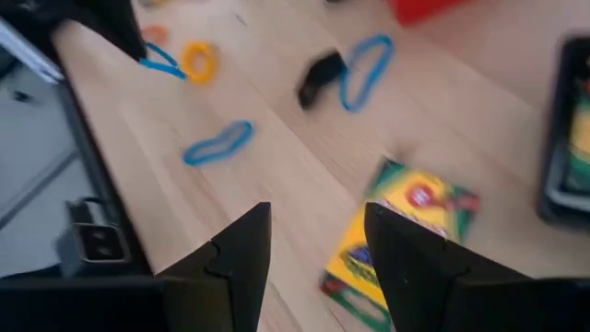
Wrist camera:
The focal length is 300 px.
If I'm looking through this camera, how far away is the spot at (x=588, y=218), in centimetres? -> 15.9 centimetres
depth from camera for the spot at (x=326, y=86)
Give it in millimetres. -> 279 millimetres
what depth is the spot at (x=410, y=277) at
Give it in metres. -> 0.075 metres
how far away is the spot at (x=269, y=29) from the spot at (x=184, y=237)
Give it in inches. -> 9.2 inches
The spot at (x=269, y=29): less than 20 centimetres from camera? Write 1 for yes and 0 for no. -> 0
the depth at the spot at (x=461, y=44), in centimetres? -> 24.8 centimetres
